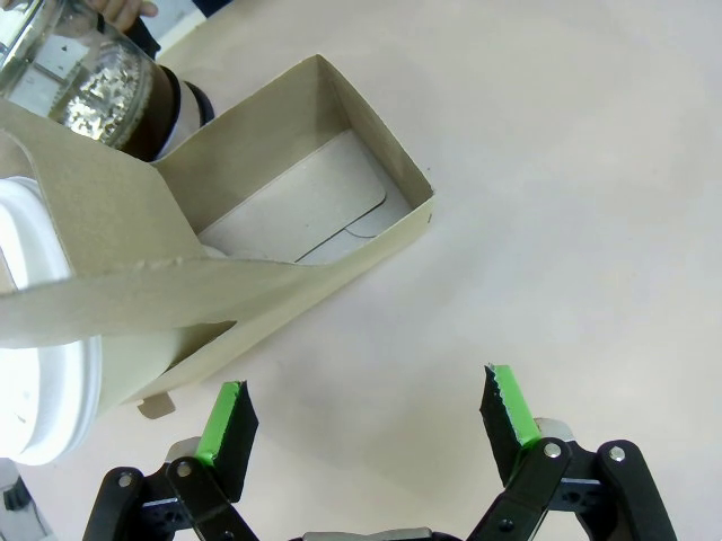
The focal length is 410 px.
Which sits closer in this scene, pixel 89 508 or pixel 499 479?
pixel 499 479

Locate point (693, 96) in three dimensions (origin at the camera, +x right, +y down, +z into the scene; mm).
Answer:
(260, -141, 220)

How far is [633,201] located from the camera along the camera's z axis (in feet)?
0.737

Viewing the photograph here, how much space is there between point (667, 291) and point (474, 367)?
142 millimetres

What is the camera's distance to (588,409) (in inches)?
8.62

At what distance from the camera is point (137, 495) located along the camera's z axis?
7.7 cm

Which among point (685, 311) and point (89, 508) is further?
point (89, 508)

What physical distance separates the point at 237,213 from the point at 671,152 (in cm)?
31.0

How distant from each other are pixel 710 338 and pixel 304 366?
0.281m

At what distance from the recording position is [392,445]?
23.6 centimetres

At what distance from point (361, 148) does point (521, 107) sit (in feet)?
0.365

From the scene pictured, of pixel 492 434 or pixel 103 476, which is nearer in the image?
pixel 492 434

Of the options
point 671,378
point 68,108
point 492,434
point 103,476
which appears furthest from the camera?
point 103,476

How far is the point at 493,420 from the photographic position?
0.405ft

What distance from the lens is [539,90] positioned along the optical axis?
24.0cm

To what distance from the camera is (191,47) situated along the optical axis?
11.22 inches

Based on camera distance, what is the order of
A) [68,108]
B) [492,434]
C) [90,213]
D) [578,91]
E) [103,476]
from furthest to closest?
[103,476] > [578,91] > [68,108] > [492,434] > [90,213]

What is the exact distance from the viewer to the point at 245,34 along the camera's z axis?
27.8cm

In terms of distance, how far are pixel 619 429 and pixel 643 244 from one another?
0.399 feet

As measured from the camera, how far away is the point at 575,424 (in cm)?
22.0

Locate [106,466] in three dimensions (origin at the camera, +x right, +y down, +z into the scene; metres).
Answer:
(-0.211, 0.157, 0.267)

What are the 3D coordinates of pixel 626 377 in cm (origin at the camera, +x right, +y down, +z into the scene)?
(16.9, 6.4, 21.6)

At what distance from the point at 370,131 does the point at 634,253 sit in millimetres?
183
